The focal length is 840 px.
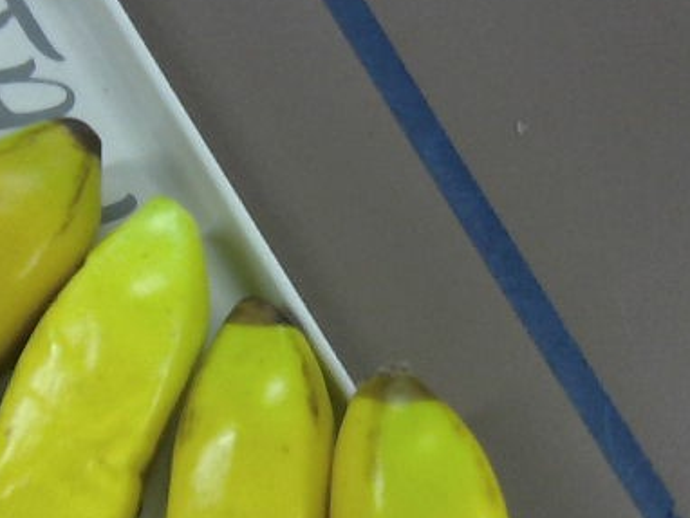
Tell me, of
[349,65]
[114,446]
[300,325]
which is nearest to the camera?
[114,446]

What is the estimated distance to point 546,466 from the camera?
209mm

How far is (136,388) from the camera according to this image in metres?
0.168

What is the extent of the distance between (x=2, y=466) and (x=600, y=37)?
18.2cm

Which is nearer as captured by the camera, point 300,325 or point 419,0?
point 300,325

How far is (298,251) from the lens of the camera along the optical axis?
0.683 ft

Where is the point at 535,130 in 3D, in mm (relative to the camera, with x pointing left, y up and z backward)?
(-50, 34, -223)

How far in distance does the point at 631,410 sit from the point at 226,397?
0.108 meters

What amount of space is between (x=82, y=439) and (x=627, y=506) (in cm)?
13.5

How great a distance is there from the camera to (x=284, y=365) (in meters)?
0.176

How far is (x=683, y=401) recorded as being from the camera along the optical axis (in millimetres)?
218

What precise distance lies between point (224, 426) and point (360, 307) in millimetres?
52

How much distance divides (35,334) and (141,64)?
0.069 metres

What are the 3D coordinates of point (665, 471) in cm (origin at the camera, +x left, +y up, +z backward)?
(-8.3, -5.5, -21.4)

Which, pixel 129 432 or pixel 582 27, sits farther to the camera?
pixel 582 27

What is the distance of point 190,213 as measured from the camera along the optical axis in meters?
0.203

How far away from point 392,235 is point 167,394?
7.2 cm

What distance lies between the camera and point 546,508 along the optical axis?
0.208 m

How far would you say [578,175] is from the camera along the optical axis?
223mm

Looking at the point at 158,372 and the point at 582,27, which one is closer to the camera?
the point at 158,372

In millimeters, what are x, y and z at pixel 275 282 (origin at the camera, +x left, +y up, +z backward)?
(16, -6, -196)

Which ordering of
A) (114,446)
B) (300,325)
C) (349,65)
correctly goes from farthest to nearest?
(349,65), (300,325), (114,446)

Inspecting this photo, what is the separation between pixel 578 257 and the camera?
0.219 meters
